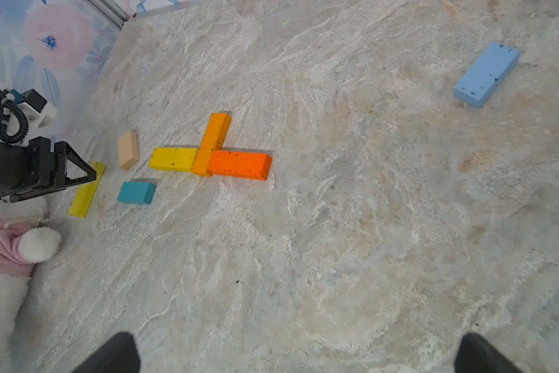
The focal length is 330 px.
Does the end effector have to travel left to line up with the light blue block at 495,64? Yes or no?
no
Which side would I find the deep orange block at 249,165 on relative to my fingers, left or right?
For the deep orange block at 249,165, it's left.
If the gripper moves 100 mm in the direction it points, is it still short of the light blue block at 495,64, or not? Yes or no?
yes
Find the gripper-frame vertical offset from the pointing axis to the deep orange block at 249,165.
It's 105 mm down.
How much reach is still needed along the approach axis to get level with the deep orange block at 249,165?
310 mm or so.
